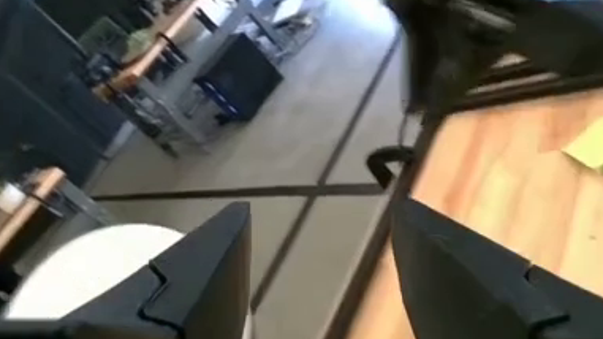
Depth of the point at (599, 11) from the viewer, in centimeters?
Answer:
24.2 centimeters.
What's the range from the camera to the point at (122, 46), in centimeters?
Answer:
347.1 centimeters.
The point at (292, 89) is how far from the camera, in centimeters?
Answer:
361.6 centimeters.
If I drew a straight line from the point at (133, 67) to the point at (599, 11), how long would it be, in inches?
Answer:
129.8 inches.
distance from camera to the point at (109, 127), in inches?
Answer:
174.0 inches.
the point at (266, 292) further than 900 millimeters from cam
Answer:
Yep.
